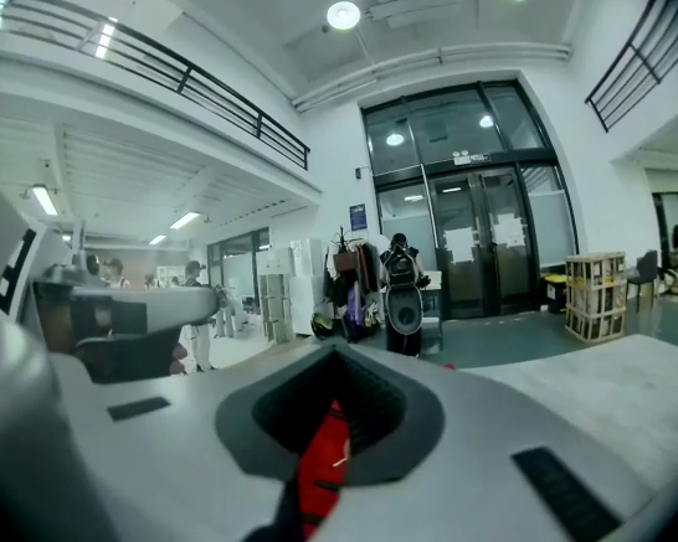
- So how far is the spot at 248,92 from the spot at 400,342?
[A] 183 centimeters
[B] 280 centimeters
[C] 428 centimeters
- C
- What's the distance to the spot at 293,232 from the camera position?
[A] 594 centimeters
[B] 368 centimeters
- B
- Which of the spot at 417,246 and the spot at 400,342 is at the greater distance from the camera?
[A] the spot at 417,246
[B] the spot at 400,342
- A
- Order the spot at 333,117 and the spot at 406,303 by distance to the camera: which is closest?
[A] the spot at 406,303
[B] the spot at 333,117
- A
